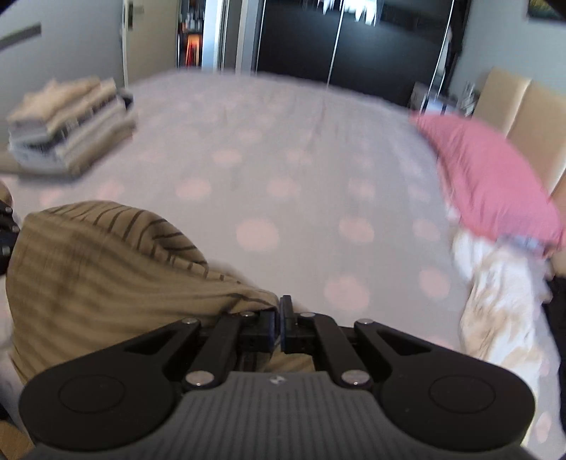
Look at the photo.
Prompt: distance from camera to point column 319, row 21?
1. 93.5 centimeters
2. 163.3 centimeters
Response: 2. 163.3 centimeters

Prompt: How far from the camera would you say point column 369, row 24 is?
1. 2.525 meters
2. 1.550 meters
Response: 2. 1.550 meters

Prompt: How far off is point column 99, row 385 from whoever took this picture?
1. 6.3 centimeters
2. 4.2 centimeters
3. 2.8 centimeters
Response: 2. 4.2 centimeters

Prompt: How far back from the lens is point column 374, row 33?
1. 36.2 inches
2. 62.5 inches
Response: 2. 62.5 inches

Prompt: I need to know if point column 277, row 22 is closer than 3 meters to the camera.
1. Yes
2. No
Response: 1. Yes

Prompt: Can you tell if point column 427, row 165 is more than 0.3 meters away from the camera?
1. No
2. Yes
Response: 2. Yes

